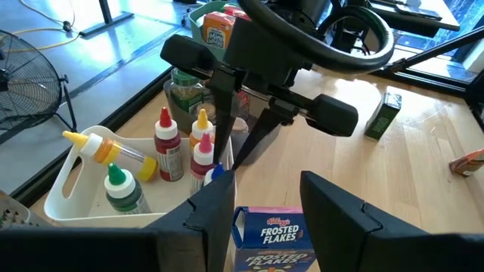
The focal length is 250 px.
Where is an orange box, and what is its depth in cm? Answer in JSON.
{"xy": [219, 22], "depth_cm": 53.6}
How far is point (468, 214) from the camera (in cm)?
39.2
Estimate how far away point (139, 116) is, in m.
0.467
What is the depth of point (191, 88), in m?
0.397
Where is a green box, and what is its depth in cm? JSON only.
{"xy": [389, 106], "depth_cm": 44.6}
